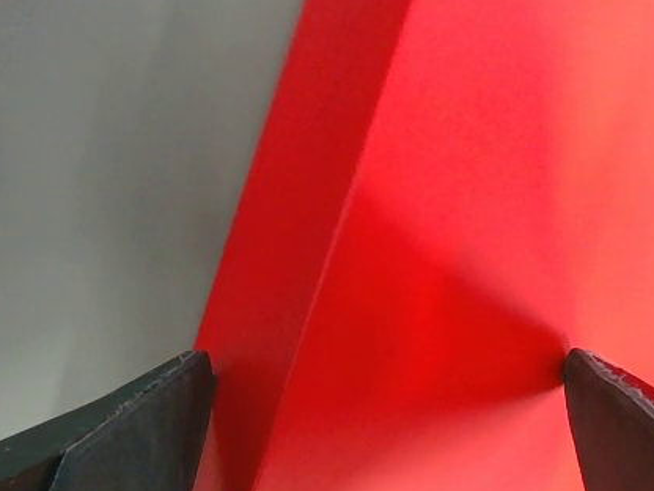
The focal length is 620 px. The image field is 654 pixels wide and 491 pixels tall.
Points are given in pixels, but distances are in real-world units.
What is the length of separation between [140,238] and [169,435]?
57 mm

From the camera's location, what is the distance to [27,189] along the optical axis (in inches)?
5.89

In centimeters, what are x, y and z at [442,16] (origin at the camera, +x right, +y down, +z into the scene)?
(2.1, -4.1, 11.2)

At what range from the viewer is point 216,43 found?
159 mm

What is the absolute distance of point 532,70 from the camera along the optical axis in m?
0.12

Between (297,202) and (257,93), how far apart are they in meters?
0.05

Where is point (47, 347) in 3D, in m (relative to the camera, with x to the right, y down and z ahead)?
(-0.069, 0.026, 0.158)

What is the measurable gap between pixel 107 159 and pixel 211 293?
0.04 metres

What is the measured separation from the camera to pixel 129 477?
0.349 ft

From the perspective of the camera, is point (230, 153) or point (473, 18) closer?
point (473, 18)

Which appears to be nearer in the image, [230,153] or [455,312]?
[455,312]

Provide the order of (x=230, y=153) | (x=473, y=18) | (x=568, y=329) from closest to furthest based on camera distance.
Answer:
1. (x=473, y=18)
2. (x=568, y=329)
3. (x=230, y=153)

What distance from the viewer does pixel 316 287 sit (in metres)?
0.12

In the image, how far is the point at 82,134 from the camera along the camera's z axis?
0.15m

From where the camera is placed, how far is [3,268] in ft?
0.49

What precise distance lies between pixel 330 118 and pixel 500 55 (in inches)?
1.38

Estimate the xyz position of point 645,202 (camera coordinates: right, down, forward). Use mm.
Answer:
(75, -10, 139)

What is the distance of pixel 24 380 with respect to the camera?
157 millimetres

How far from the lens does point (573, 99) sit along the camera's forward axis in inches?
4.94

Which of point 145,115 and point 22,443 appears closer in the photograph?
point 22,443

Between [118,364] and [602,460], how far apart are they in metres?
0.12

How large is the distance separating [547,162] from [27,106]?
116 mm

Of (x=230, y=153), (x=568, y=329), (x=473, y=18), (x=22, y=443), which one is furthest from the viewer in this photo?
(x=230, y=153)
